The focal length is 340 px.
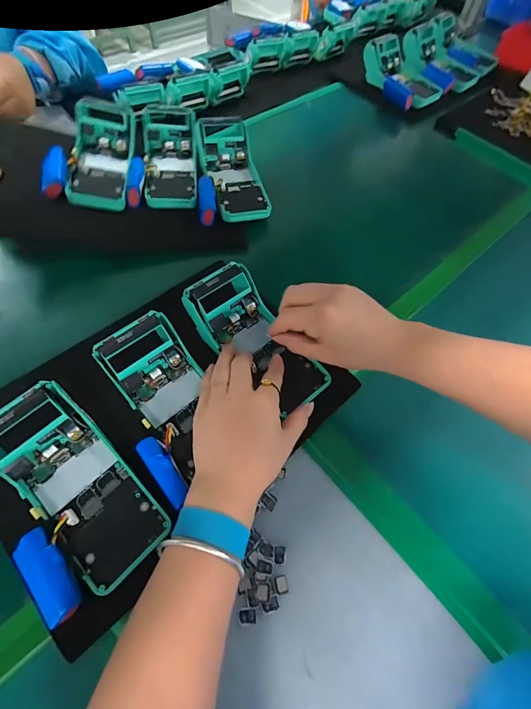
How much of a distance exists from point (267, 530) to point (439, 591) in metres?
0.170

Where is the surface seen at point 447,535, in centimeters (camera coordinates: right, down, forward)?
(18.3, 18.2, 34.4)

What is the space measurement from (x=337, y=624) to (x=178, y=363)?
0.899 feet

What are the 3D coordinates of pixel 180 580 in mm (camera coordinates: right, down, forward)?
(-54, 144, 219)

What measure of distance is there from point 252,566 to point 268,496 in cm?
6.0

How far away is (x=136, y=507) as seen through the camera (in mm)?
296

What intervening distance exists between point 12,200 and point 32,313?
0.143 m

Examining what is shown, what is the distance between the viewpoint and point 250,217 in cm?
48.7

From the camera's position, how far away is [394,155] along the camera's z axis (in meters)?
0.686

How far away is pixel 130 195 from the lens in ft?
1.556

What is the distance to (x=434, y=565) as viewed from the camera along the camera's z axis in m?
0.330

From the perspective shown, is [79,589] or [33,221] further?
[33,221]

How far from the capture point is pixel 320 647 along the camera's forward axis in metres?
0.285

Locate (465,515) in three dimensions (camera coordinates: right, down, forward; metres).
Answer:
(0.205, 0.165, 0.353)

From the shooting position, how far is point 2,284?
0.426 metres

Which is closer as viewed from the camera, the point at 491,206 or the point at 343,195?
the point at 491,206

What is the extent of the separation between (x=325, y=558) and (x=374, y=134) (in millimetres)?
763

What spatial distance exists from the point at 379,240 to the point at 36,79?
67.2 centimetres

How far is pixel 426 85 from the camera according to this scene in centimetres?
70.9

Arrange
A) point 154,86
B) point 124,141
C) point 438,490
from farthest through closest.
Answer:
point 154,86
point 124,141
point 438,490

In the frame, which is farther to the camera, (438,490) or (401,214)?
(401,214)

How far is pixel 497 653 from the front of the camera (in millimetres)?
289

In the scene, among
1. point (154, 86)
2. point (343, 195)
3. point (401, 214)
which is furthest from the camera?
point (343, 195)
